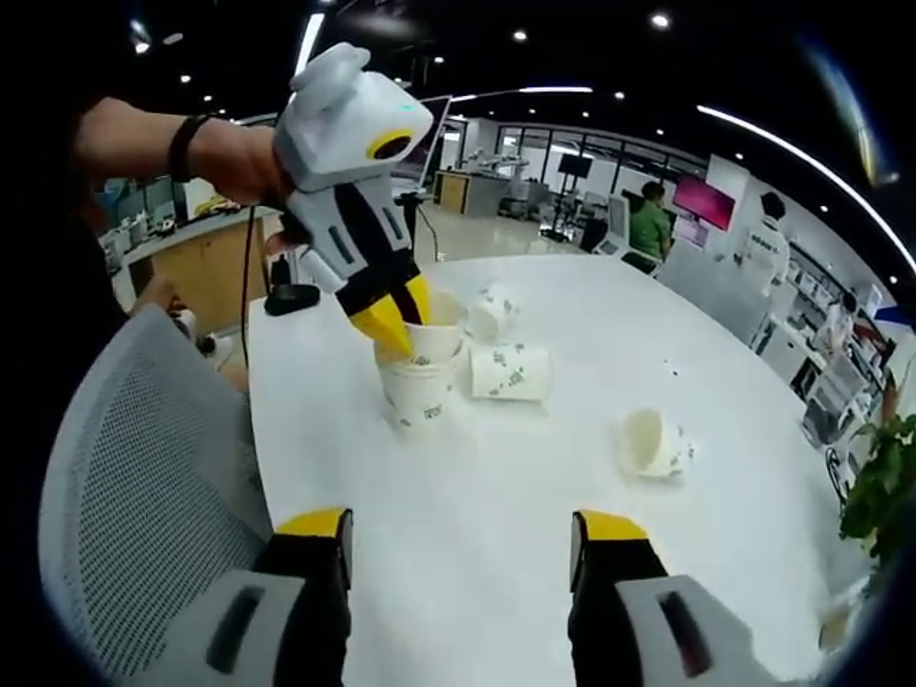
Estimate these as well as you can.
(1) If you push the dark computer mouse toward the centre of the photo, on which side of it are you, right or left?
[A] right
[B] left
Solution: B
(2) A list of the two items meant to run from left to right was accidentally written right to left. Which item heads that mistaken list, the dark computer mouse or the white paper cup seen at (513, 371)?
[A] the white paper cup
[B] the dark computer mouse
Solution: A
